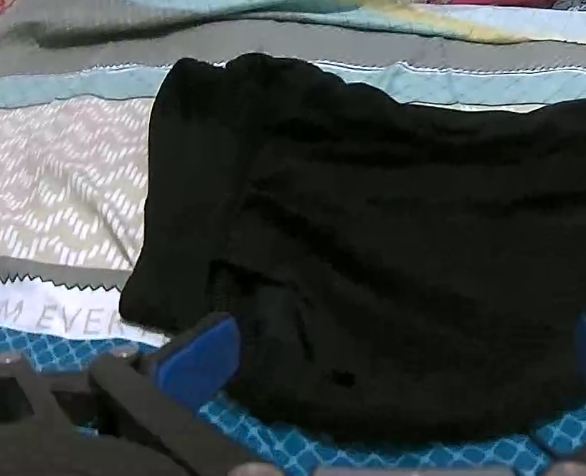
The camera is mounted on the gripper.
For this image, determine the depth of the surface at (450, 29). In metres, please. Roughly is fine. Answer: Roughly 0.64 metres.
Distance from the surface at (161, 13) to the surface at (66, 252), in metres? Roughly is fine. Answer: Estimated: 0.45 metres.
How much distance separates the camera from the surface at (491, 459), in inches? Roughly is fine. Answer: Depth: 9 inches.
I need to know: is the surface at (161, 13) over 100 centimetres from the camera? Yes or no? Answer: No.
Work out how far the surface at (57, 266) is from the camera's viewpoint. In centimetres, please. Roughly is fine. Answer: Its depth is about 34 centimetres.
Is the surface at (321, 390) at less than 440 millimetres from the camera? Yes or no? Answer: Yes.
